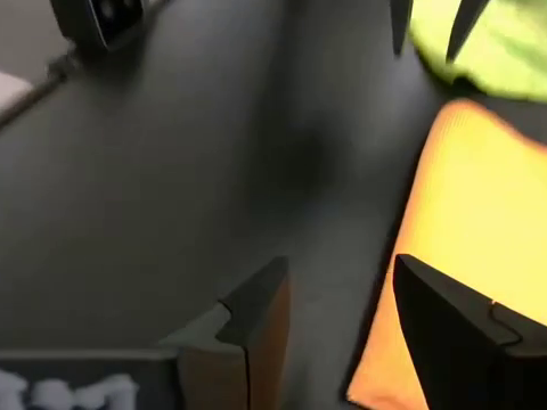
**How distant is the spot at (457, 329) from the spot at (106, 83)?
A: 10.8 centimetres B: 22.8 centimetres**
B

**how far is the spot at (272, 368) from the spot at (55, 300) in real life
A: 11.7 centimetres B: 3.0 centimetres C: 5.9 centimetres**
A

**distance camera the spot at (522, 150)
A: 23.8 centimetres B: 15.4 centimetres**
A

**Compared with the spot at (55, 300), is the spot at (457, 329) farther from the camera?
A: No B: Yes**
A

**At what distance from the camera does the spot at (272, 368) appear?
A: 7.9 centimetres B: 2.0 centimetres C: 15.8 centimetres D: 4.0 centimetres**
A

**How do the spot at (465, 105) and the spot at (106, 83) compare, which is closer to the camera?
A: the spot at (465, 105) B: the spot at (106, 83)**
B

**Can you tell how far the spot at (530, 253) is from the camera?
A: 19.2 centimetres B: 40.4 centimetres**
A

